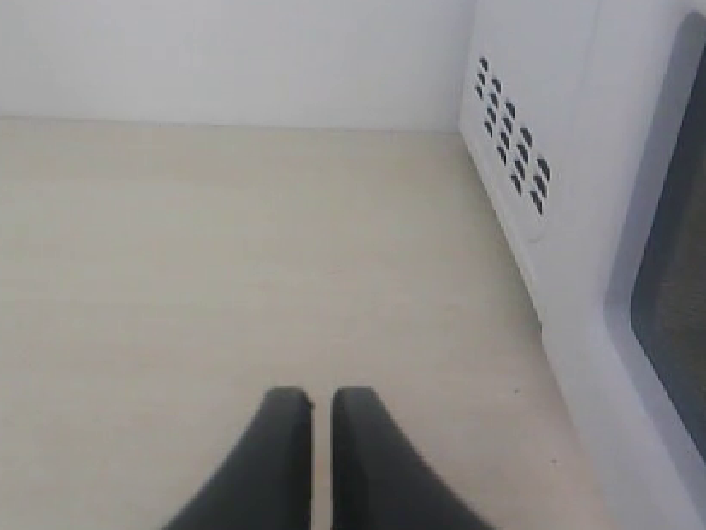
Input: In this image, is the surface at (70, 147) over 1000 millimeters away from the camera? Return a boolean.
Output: false
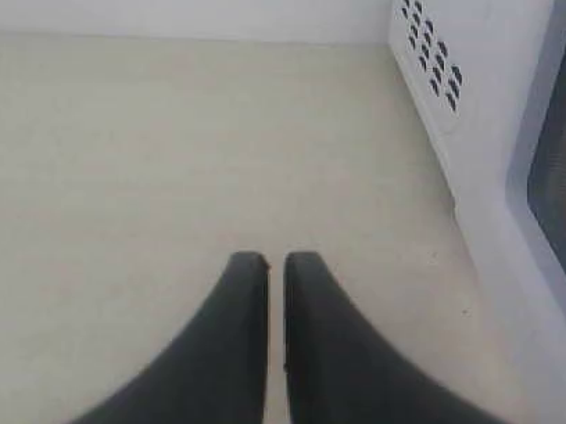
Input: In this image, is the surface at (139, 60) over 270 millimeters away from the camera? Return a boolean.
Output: true
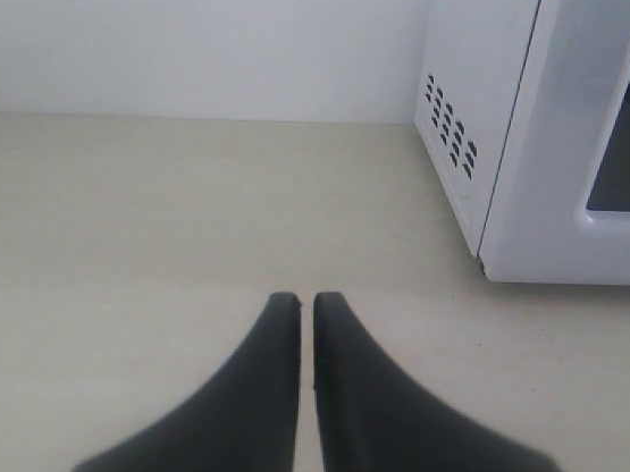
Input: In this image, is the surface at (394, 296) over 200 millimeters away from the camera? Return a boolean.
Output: true
